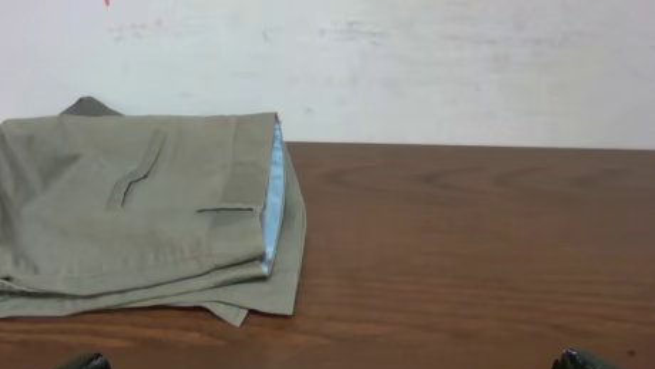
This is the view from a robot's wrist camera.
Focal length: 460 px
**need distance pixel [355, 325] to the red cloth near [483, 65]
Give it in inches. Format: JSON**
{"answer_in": null}

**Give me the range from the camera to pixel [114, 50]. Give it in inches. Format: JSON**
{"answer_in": 21.2}

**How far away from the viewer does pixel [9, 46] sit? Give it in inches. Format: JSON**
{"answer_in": 20.9}

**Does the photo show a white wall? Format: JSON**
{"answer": true}

